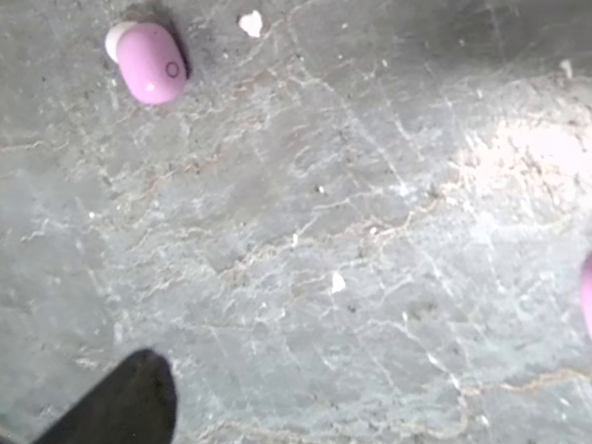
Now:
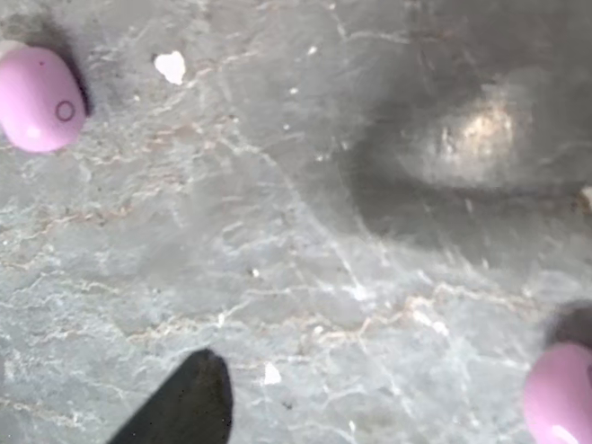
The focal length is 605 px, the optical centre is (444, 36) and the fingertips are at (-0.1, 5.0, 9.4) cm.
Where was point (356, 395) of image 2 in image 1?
[406, 285]
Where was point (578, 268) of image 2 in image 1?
[565, 130]
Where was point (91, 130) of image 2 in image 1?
[190, 90]
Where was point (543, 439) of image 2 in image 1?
[555, 292]
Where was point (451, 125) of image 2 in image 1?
[461, 30]
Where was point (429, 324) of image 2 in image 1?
[459, 205]
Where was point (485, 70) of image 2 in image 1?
out of view
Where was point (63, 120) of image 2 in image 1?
[171, 77]
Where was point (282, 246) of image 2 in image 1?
[341, 161]
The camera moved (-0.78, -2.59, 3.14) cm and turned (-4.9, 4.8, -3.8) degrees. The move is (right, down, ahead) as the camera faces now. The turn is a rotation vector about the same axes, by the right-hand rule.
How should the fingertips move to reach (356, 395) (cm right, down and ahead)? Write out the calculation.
In image 1: (406, 285)
Lens distortion: small
Corrected for the turn = (406, 285) rotated by (4.9, -4.8, 3.8) degrees = (342, 224)
Shift in y = 224 - 395 = -171 px
Pixels from centre = 224 - 36 = 188 px
Depth = (focal length · move down - pixels from centre · move ahead) / shift = (605 · (-2.59) - 188 · 3.14) / (-171) = (-1566.95 - 590.32) / (-171) = -2157.27 / (-171) = 12.6 cm
Right of the camera ≈ -1.8 cm
Down from the camera ≈ 7.0 cm
From the fingertips = (right, down, depth) - fingertips = (-1.8, 7.0, 12.6) - (-0.1, 5.0, 9.4) = (-1.7, 2.0, 3.2) cm
Between the fingers? no
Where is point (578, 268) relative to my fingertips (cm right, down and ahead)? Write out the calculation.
In image 1: (565, 130)
Lens distortion: small
Corrected for the turn = (565, 130) rotated by (4.9, -4.8, 3.8) degrees = (507, 83)
Shift in y = 83 - 268 = -185 px
Pixels from centre = 83 - 36 = 47 px
Depth = (focal length · move down - pixels from centre · move ahead) / shift = (605 · (-2.59) - 47 · 3.14) / (-185) = (-1566.95 - 147.58) / (-185) = -1714.53 / (-185) = 9.3 cm
Right of the camera ≈ 2.1 cm
Down from the camera ≈ 3.3 cm
From the fingertips = (right, down, depth) - fingertips = (2.1, 3.3, 9.3) - (-0.1, 5.0, 9.4) = (2.2, -1.7, -0.1) cm
Between the fingers? maybe
